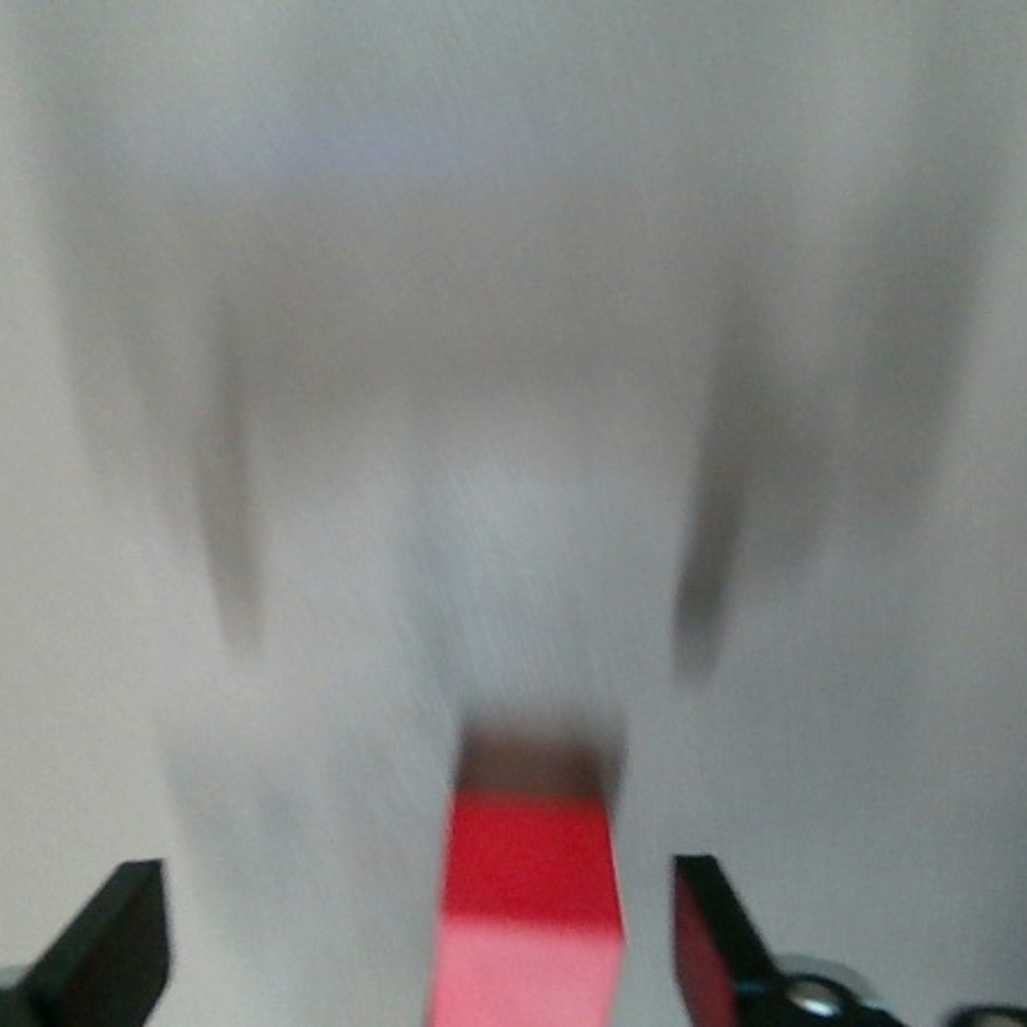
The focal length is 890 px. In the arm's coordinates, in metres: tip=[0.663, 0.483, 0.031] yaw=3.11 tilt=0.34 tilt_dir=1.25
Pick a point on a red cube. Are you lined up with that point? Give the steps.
Red cube: pixel (531, 902)
Where the gripper would land: (447, 735)
Error right in the picture ~ 0.020 m
Error up in the picture ~ -0.012 m
Picture right, in the arm's axes = (cos(yaw), sin(yaw)) = (cos(3.11), sin(3.11)) = (-1.000, 0.032)
Picture up, in the arm's axes = (-sin(yaw), cos(yaw)) = (-0.032, -1.000)
Move = error right * picture right + error up * picture up = 0.020 * (-1.000, 0.032) + (-0.012) * (-0.032, -1.000) = (-0.020, 0.013) m
Target = tip + move = (0.663, 0.483) + (-0.020, 0.013) = (0.643, 0.496) m
Distance to move = sqrt((-0.020)**2 + 0.013**2) = 0.024 m
Lined up (within 0.02 m)? 0.024 >= 0.02, so no
